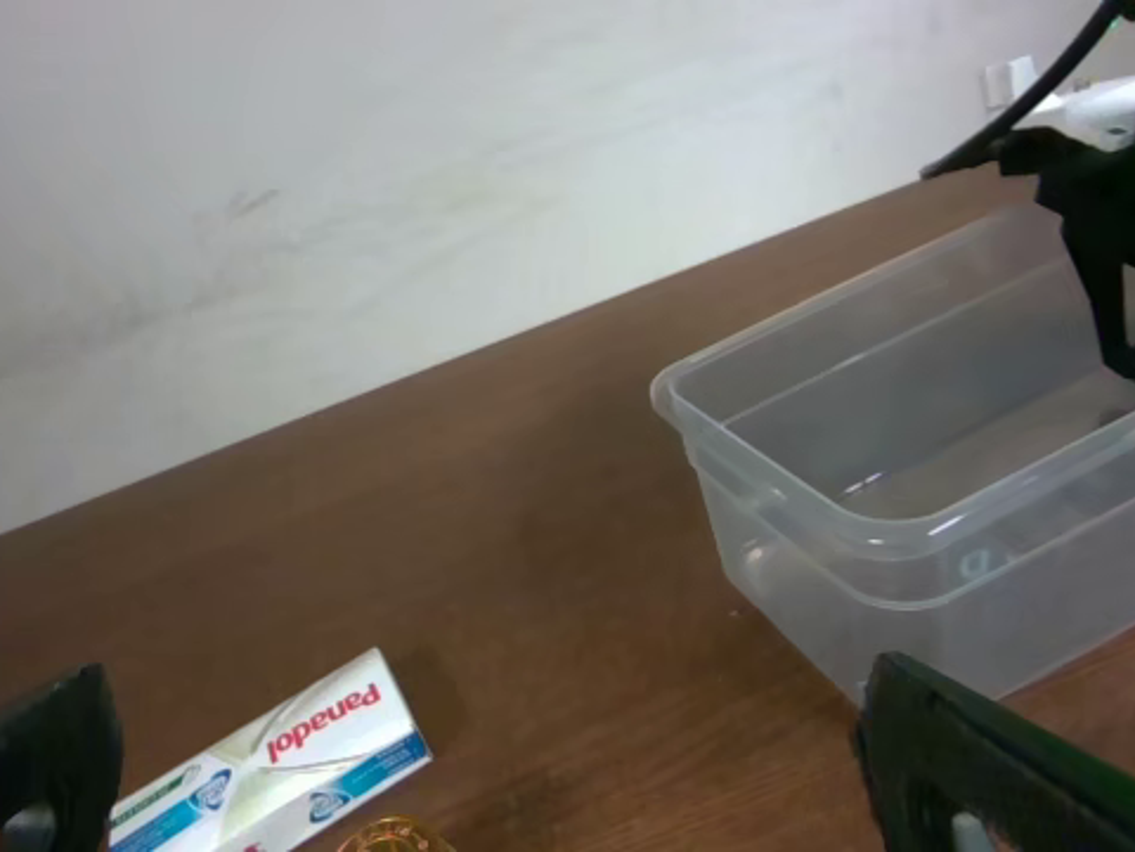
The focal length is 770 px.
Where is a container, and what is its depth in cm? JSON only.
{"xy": [954, 528], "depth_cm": 19.3}
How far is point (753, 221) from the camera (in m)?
0.634
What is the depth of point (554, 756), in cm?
28.6
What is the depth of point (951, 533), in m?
0.193
